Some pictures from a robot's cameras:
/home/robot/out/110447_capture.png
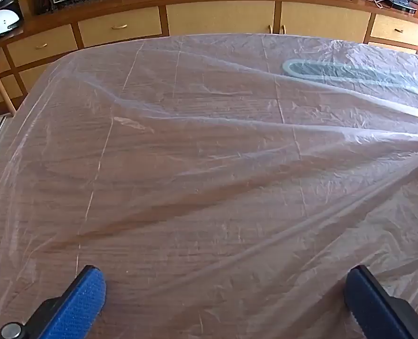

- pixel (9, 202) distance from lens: 13cm
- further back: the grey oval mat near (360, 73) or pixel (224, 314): the grey oval mat near (360, 73)
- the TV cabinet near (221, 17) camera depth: 134cm
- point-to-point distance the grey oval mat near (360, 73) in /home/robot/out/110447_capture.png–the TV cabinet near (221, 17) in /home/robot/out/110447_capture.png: 134cm
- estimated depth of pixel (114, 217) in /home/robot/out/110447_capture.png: 13cm
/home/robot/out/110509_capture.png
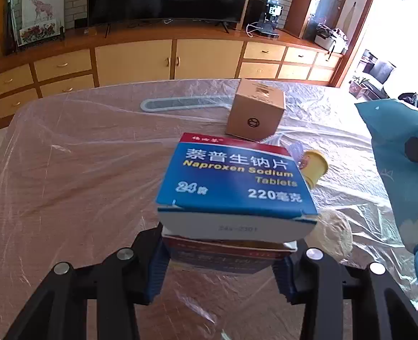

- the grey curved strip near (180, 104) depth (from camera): 29cm
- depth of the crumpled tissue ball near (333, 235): 17cm
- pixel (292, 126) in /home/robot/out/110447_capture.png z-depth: 16cm
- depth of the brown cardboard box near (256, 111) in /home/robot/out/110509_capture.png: 23cm
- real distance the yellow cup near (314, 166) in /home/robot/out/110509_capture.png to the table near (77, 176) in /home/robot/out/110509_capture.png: 24cm
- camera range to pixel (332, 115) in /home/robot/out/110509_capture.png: 35cm
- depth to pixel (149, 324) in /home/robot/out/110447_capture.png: 10cm
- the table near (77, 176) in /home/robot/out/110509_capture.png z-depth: 19cm
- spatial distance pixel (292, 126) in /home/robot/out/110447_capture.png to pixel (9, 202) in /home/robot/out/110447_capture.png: 17cm
